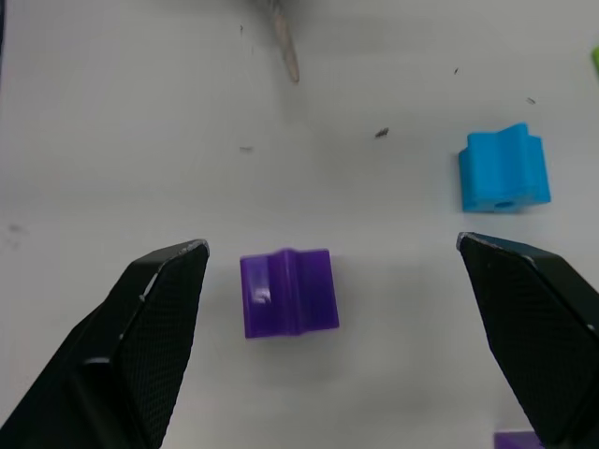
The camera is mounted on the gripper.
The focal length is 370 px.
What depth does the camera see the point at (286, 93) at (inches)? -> Roughly 7.1 inches from the viewpoint.
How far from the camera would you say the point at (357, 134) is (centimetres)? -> 17.7 centimetres.
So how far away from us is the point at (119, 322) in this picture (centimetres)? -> The point at (119, 322) sits about 6.1 centimetres away.
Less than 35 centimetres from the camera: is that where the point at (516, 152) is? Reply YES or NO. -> YES
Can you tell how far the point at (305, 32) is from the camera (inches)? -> Estimated at 7.4 inches.
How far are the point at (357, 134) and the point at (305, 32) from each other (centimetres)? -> ~6.3 centimetres
